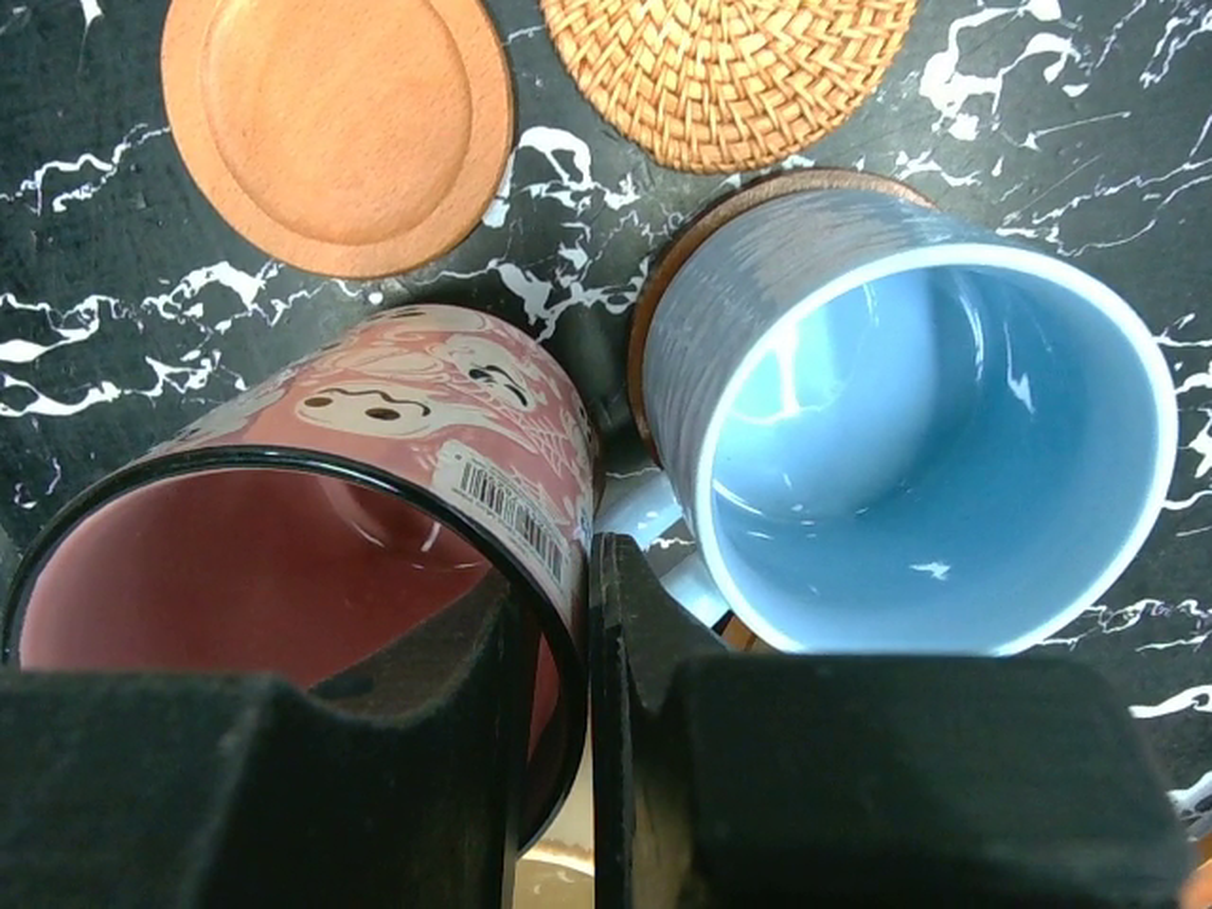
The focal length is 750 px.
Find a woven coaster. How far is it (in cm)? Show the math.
Location: (716, 84)
Endpoints: (578, 86), (875, 86)
Size in pixels = 875 - 578 = 297 px
Physical size ≈ 7.9 cm
Distance from the camera = focal length * physical size / size in pixels = 750 * 7.9 / 297 = 19.9 cm
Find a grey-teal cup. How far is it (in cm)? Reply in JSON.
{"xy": [915, 421], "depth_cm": 21.5}
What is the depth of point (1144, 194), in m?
0.21
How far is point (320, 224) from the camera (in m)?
0.20
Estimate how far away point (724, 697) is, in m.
0.03
